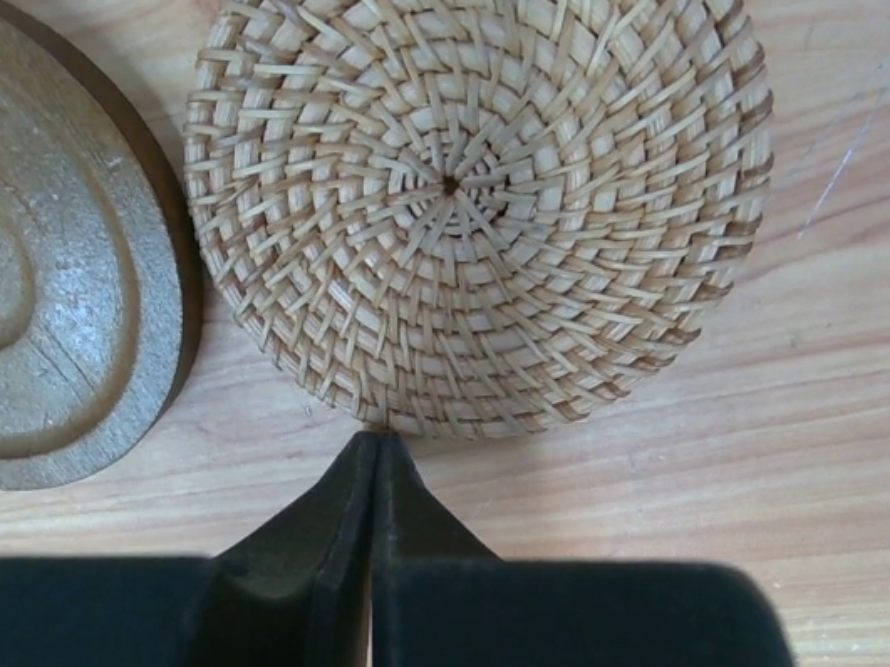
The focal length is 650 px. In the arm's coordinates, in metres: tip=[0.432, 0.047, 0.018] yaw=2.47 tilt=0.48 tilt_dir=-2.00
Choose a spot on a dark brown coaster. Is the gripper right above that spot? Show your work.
Dark brown coaster: at (39, 285)
Spot straight below the gripper: (377, 450)
Gap right in the image ~ -0.070 m
Gap up in the image ~ 0.037 m
Image right, in the arm's axes = (cos(yaw), sin(yaw)) = (cos(2.47), sin(2.47)) = (-0.783, 0.622)
Image up, in the arm's axes = (-sin(yaw), cos(yaw)) = (-0.622, -0.783)
Move = gap right * image right + gap up * image up = -0.070 * (-0.783, 0.622) + 0.037 * (-0.622, -0.783) = (0.032, -0.073) m
New position = tip + move = (0.432, 0.047) + (0.032, -0.073) = (0.464, -0.026) m
Length of the move = sqrt(0.032**2 + (-0.073)**2) = 0.080 m
Lined up (within 0.02 m)? 0.080 >= 0.02, so no
